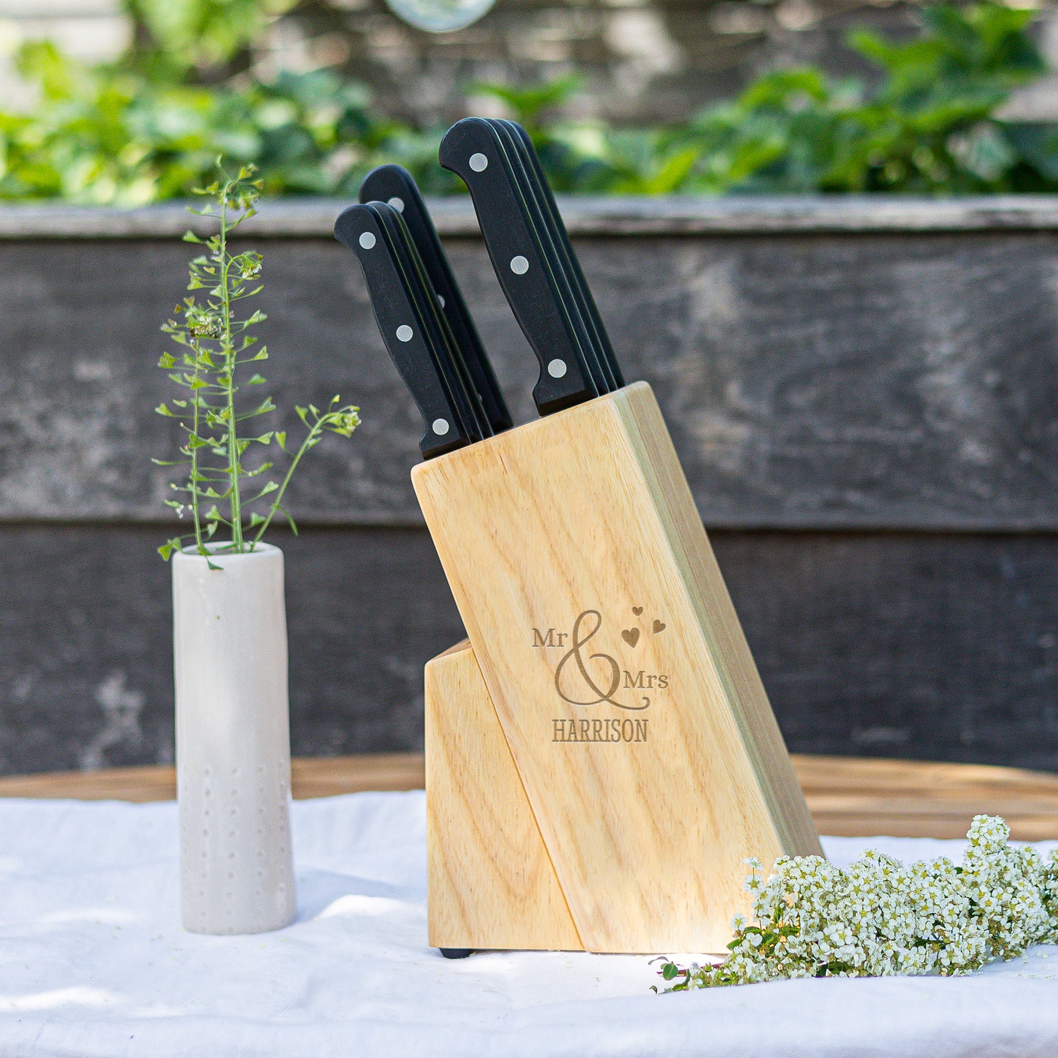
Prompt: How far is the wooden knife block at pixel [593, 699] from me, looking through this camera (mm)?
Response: around 707 mm

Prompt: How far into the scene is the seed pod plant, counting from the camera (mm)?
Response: around 709 mm

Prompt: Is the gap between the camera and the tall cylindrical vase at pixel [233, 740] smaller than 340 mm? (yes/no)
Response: no

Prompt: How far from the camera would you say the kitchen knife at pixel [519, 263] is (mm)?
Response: around 692 mm

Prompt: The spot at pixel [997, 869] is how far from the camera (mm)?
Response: around 654 mm

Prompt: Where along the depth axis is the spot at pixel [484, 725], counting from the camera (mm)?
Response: around 720 mm

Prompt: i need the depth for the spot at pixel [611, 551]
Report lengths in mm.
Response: around 702 mm

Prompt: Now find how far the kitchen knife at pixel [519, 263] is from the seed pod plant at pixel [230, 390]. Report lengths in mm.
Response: around 124 mm

